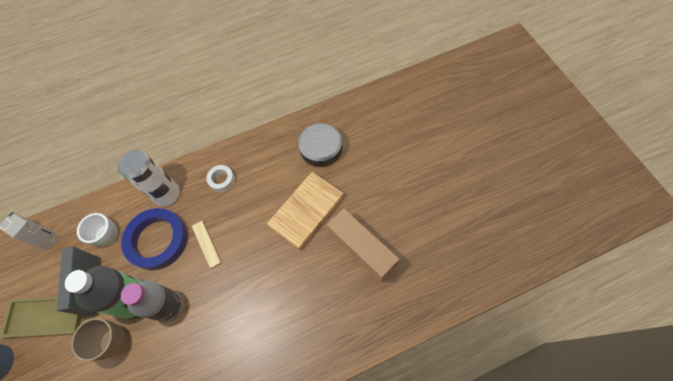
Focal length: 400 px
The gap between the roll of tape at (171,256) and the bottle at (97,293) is 2 centimeters.
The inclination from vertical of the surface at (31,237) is 0°.
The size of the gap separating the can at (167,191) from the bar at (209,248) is 7 centimeters.
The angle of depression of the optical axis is 66°.
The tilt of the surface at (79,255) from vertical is 0°.
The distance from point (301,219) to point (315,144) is 15 centimeters.
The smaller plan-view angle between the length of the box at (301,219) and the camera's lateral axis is 52°.
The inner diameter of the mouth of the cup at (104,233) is 5 centimeters.
